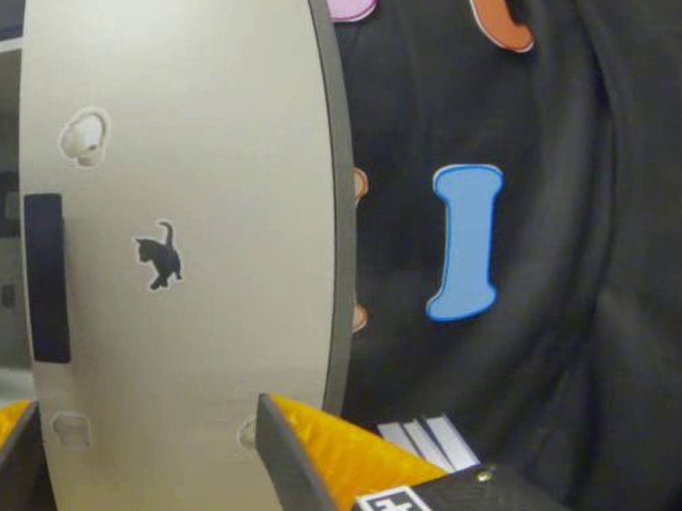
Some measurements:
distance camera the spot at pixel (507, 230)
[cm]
About 79.0 cm.
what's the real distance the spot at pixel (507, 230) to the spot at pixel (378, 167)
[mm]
About 289 mm.
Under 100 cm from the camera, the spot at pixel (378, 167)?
Yes.
